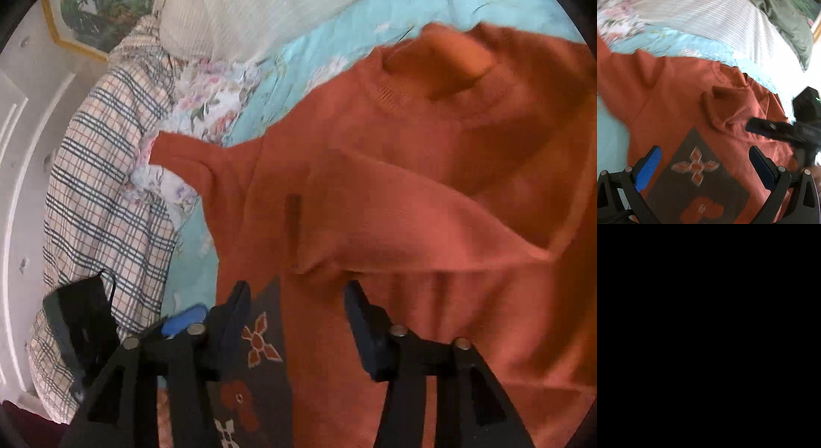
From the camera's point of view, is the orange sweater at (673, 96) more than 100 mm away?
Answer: Yep
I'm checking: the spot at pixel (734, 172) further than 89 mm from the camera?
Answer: Yep
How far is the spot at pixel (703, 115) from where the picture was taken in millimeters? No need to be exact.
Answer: 223
